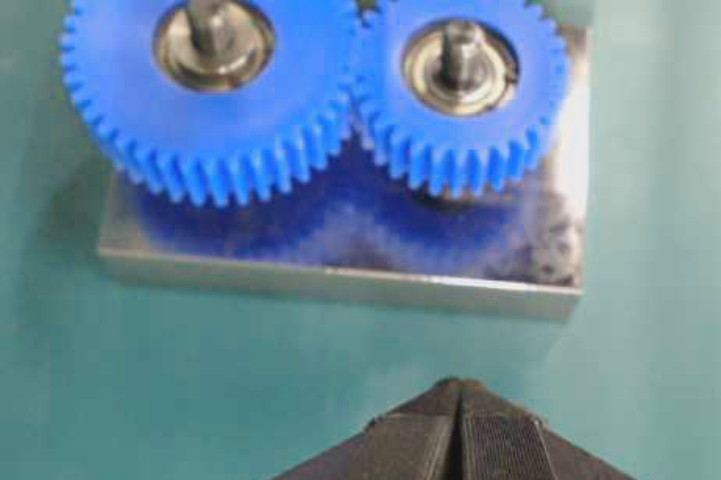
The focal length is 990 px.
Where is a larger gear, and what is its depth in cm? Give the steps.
Position in the image: (237, 144)
Opposite edges: (74, 103), (348, 103)
Apparent size = 348 - 74 = 274 px
Actual size ≈ 7.1 cm
Depth = focal length · actual size / apparent size = 990 · 7.1 / 274 = 25.7 cm
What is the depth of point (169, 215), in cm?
29.3
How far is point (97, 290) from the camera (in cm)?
30.5
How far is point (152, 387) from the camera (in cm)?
29.7
